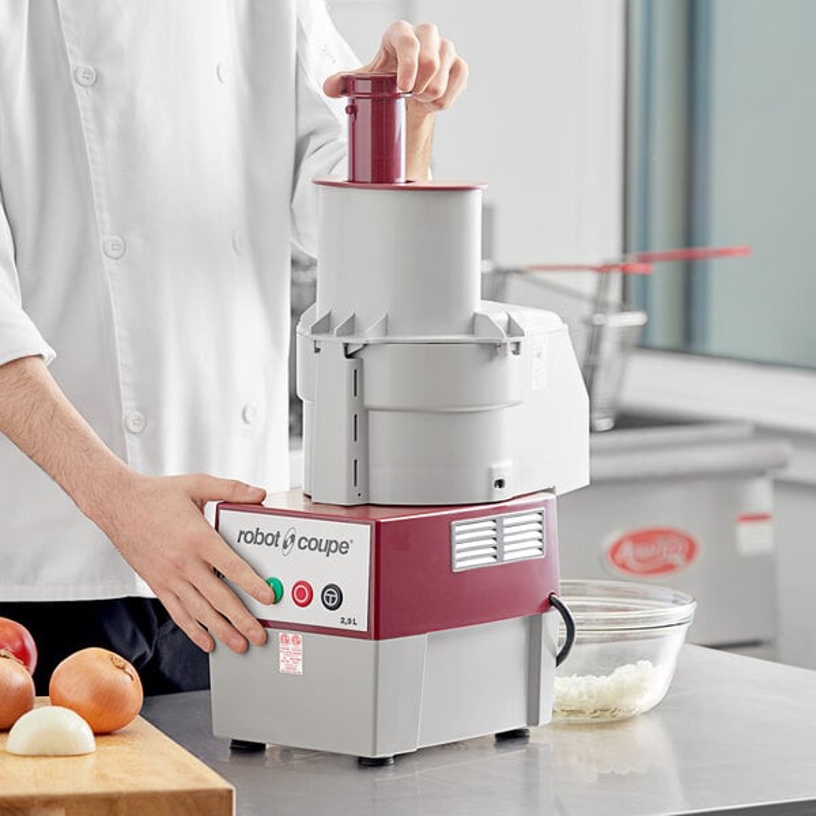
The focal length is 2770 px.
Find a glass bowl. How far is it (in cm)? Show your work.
Pixel: (619, 649)
Edges: (575, 721), (656, 586)
Size in pixels = sqrt((656 - 575)^2 + (721 - 586)^2) = 157 px
Actual size: about 13.3 cm
Depth = focal length * actual size / size in pixels = 2770 * 13.3 / 157 = 234.7 cm
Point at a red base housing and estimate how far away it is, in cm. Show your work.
Pixel: (429, 565)
Edges: (216, 524), (556, 581)
Size in pixels = sqrt((556 - 216)^2 + (581 - 524)^2) = 345 px
Actual size: about 27.0 cm
Depth = focal length * actual size / size in pixels = 2770 * 27.0 / 345 = 216.8 cm
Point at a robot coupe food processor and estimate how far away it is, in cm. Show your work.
Pixel: (407, 482)
Edges: (391, 79), (391, 759)
Size in pixels = 759 - 79 = 680 px
Actual size: about 53.8 cm
Depth = focal length * actual size / size in pixels = 2770 * 53.8 / 680 = 219.2 cm
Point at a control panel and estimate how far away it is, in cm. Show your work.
Pixel: (303, 566)
Edges: (218, 517), (367, 603)
Size in pixels = sqrt((367 - 218)^2 + (603 - 517)^2) = 172 px
Actual size: about 13.5 cm
Depth = focal length * actual size / size in pixels = 2770 * 13.5 / 172 = 217.4 cm
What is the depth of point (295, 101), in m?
2.581
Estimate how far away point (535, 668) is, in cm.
226.7
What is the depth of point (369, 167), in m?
2.225
